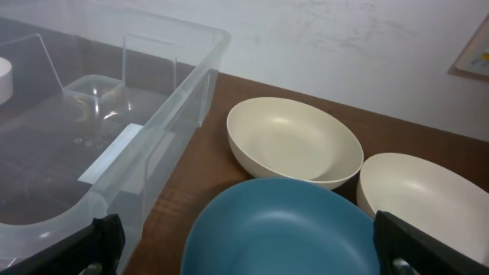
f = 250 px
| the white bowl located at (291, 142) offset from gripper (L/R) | right 3.3 in |
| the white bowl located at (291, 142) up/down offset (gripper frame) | down 4.6 in |
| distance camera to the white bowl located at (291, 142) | 16.9 in |
